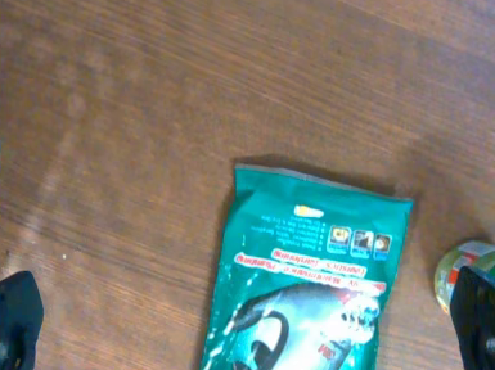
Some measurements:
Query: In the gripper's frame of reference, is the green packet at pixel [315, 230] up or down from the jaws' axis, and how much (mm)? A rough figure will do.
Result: 122 down
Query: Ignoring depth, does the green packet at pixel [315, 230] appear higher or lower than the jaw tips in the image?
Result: higher
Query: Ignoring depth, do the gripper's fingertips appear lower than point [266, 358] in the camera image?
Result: no
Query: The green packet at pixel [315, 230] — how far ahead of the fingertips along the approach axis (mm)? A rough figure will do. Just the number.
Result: 181
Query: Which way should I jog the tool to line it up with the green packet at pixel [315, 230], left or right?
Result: right
